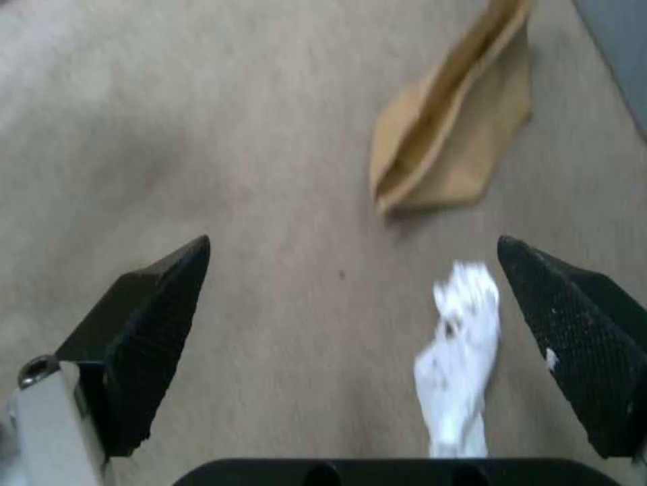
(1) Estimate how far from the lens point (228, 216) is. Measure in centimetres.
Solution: Estimated at 29.0 cm.
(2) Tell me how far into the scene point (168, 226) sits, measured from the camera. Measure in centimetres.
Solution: Approximately 29.2 cm.
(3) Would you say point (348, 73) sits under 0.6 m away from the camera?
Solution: Yes
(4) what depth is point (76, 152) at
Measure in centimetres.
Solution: Maybe 35.3 cm.
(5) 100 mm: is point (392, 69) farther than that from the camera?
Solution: Yes
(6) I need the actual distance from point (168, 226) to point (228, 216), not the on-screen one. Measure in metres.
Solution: About 0.055 m.
